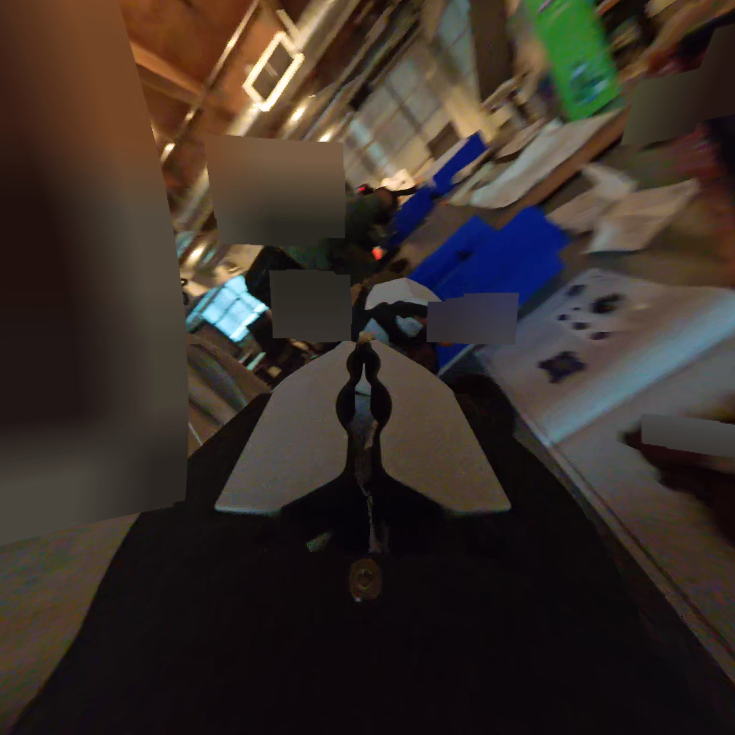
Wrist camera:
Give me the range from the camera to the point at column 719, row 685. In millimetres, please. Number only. 134
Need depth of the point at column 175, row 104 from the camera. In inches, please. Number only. 138.1
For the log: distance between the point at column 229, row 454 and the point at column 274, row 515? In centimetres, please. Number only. 2.1
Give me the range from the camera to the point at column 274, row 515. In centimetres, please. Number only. 6.3
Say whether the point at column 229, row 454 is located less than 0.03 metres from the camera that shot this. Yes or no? no
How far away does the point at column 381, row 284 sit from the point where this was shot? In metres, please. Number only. 0.248
